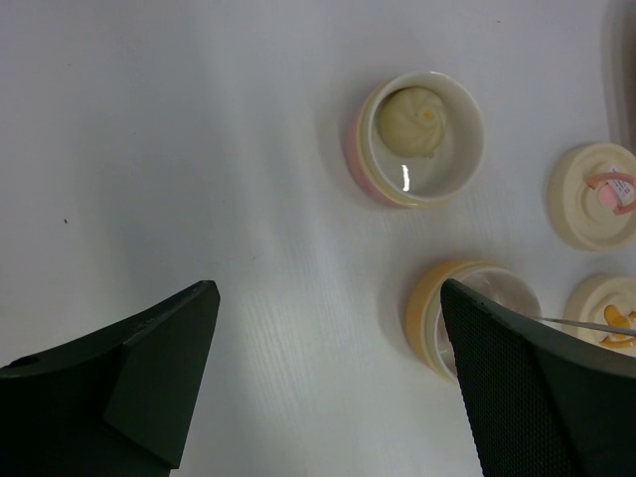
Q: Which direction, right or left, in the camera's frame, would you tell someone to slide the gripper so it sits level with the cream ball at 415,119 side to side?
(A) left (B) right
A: (B)
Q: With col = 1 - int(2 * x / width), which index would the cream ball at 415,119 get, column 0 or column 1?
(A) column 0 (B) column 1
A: (A)
